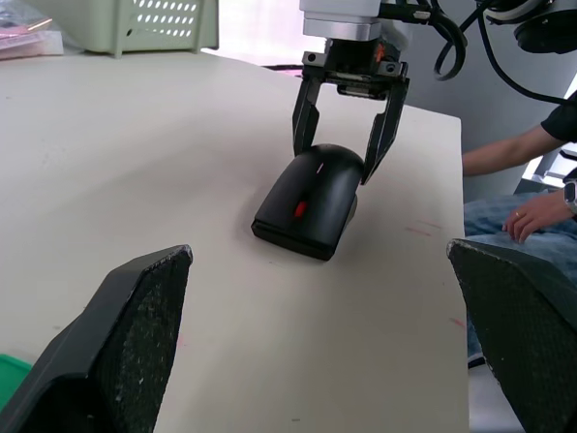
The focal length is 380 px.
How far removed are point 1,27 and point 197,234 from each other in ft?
1.673

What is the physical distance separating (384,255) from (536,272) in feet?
0.619

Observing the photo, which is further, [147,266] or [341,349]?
[341,349]

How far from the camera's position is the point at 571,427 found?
61 millimetres

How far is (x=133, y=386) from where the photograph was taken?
0.216ft

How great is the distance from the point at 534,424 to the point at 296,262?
0.554ft

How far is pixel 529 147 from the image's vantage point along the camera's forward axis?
1102mm

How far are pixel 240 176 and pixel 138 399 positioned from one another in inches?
10.40

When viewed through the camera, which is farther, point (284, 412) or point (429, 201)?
point (429, 201)

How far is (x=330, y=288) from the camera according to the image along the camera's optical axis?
8.58 inches

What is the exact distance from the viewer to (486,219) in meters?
1.009

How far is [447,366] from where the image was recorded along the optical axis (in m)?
0.182

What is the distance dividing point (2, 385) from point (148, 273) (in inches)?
3.96

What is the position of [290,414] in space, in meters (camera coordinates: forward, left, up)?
(0.146, -0.001, -0.076)

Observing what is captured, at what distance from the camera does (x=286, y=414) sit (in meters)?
0.146

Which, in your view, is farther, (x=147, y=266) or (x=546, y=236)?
(x=546, y=236)

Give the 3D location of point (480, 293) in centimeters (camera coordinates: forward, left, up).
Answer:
(8.8, -4.4, -1.8)

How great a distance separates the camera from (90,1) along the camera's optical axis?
1.829ft

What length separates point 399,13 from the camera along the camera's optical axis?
231mm

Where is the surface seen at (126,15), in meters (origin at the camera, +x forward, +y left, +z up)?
(0.599, 0.255, 0.317)

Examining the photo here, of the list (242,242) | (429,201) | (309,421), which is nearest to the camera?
(309,421)

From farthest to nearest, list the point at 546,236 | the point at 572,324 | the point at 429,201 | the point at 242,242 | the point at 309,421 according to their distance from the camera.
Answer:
the point at 546,236
the point at 429,201
the point at 242,242
the point at 309,421
the point at 572,324

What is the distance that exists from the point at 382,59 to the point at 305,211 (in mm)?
128
